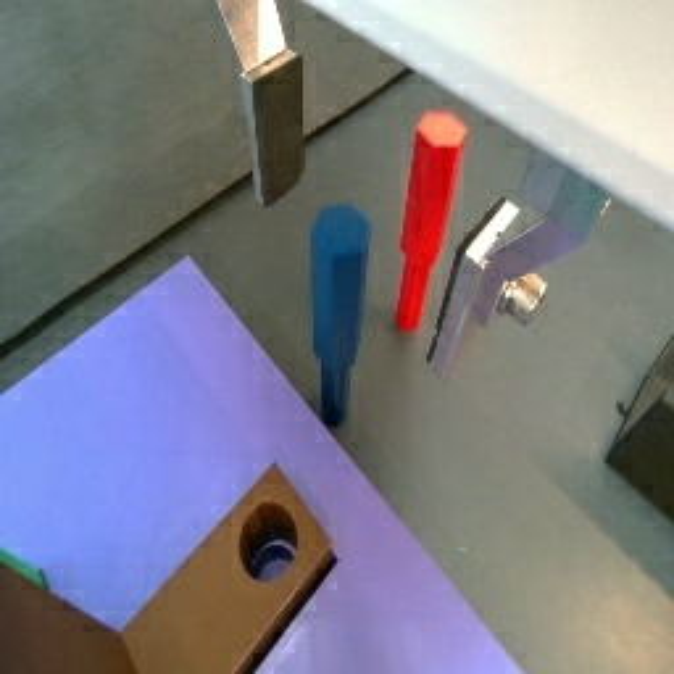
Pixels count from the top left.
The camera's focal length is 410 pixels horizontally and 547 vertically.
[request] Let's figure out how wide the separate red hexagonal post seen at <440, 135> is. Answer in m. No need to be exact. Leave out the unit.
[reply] 0.02
